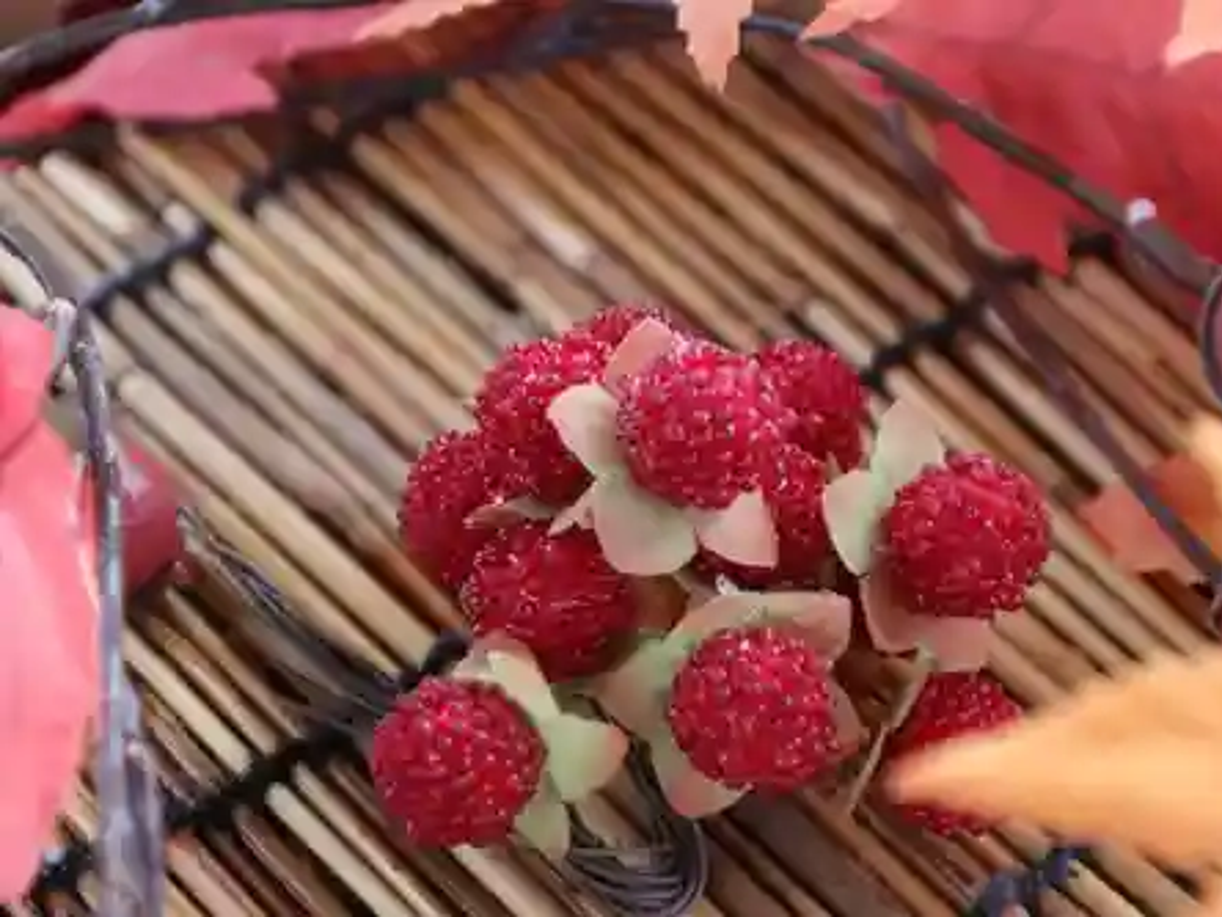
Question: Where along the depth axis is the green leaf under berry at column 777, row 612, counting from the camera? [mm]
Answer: 262

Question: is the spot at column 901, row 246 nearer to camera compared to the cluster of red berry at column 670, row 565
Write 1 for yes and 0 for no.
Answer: 0

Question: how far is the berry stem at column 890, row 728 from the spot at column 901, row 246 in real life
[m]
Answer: 0.07

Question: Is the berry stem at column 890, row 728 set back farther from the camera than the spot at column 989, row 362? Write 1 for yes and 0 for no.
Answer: 0

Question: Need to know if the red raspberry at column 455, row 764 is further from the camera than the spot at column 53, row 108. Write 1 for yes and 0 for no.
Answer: 0

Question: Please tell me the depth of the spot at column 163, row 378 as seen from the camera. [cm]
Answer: 31

